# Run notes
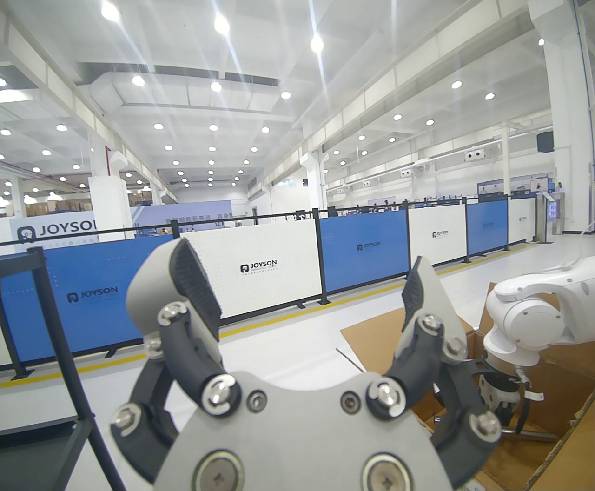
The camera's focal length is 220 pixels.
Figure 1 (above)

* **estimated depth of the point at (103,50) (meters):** 4.0
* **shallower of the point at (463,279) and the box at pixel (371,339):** box at pixel (371,339)
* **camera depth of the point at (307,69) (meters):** 5.5
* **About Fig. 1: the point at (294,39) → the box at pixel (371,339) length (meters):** 6.2
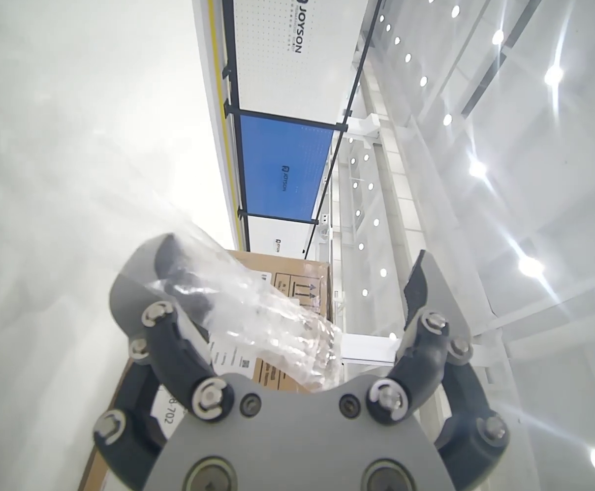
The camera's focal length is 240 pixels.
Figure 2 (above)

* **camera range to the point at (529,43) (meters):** 3.3
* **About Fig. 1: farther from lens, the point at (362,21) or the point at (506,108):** point at (506,108)
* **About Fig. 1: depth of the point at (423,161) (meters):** 7.5
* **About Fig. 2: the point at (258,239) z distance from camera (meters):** 3.8
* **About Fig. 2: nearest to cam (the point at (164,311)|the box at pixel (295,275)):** point at (164,311)
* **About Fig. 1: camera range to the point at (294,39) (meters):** 4.6
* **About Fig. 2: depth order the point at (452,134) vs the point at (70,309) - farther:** point at (452,134)
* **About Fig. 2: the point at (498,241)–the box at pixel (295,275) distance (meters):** 5.3
